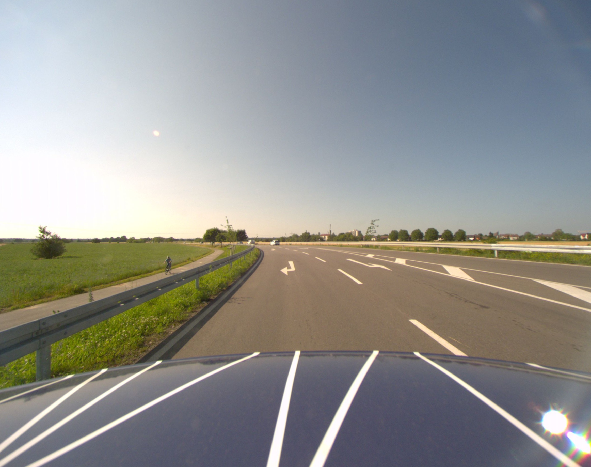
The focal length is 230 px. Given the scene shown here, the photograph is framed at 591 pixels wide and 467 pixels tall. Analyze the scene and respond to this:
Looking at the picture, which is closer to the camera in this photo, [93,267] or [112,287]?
[112,287]

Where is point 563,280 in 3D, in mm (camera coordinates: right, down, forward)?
(8439, 1472, 7152)

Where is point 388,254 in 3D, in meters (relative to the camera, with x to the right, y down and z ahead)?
(7.07, 1.59, 17.34)

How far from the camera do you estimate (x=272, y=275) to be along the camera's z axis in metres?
9.73

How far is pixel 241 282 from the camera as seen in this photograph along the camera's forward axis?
854cm

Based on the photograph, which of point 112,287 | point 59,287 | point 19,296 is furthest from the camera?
point 112,287

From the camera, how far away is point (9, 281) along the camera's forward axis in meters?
16.9

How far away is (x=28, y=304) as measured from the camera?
37.9ft

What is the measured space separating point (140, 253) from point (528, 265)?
2687 inches

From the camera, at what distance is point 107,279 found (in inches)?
690

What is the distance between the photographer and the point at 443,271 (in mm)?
9292

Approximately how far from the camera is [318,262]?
13.5 m

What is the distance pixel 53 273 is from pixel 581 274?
33.7 meters

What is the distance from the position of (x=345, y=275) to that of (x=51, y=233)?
211 ft

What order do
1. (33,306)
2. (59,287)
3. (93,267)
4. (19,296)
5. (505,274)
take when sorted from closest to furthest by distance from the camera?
(505,274) < (33,306) < (19,296) < (59,287) < (93,267)

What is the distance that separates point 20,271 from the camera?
74.7 ft

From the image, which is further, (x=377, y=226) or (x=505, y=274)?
(x=377, y=226)

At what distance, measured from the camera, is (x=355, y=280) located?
8.17 meters

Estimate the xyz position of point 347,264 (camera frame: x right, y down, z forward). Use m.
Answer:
(2.83, 1.64, 12.38)

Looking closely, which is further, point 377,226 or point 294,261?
point 377,226

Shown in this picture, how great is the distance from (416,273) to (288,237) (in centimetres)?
7009

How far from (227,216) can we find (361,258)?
73.8 ft

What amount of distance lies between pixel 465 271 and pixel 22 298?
2094cm
